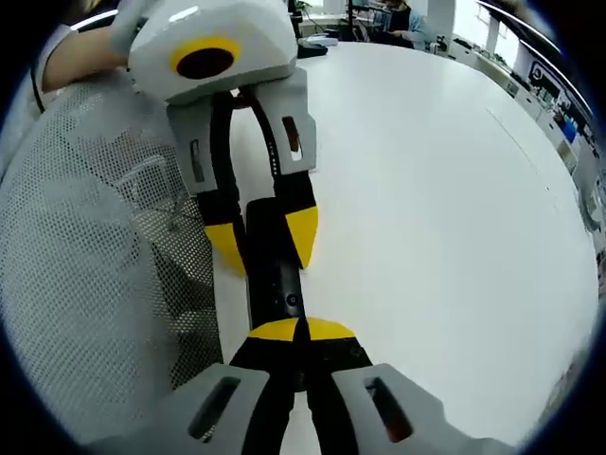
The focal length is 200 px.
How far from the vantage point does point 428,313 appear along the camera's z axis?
0.440 ft

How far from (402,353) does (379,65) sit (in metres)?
0.559

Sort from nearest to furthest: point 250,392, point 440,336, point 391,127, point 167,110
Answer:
point 250,392
point 167,110
point 440,336
point 391,127

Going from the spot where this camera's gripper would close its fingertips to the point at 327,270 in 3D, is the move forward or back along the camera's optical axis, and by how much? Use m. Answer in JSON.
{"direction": "forward", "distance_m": 0.034}

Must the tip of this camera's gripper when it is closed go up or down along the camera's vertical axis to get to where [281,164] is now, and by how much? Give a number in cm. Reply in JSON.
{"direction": "up", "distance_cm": 9.3}

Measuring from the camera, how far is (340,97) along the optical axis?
27.1 cm

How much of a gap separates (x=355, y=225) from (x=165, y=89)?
0.176m

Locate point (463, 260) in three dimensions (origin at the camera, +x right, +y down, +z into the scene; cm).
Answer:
(16.1, 3.2, 14.7)

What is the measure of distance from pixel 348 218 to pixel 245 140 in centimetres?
16.9

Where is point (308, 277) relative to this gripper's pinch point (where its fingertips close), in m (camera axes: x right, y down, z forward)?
(-0.005, -0.015, 0.033)

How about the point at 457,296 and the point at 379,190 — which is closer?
the point at 457,296

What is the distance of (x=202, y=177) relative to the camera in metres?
0.116

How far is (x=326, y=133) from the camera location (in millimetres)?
232

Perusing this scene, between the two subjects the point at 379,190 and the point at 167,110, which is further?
the point at 379,190

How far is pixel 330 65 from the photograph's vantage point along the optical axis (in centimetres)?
34.4

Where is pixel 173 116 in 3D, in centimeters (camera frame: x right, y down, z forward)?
(-8.0, -7.1, 9.2)

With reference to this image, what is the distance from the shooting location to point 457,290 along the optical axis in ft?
0.447

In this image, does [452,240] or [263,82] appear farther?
[452,240]

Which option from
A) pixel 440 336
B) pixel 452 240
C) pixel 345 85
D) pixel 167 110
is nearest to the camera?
pixel 167 110

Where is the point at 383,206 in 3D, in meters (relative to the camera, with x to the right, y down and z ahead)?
(0.080, -0.021, 0.181)

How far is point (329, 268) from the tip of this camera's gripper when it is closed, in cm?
4.2

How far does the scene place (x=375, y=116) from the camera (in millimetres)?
242

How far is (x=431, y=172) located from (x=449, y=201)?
0.042 metres

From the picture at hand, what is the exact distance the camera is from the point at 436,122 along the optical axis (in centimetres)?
23.3

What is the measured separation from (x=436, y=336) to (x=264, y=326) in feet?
0.476

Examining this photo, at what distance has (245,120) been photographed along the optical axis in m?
0.260

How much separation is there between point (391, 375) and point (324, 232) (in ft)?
0.442
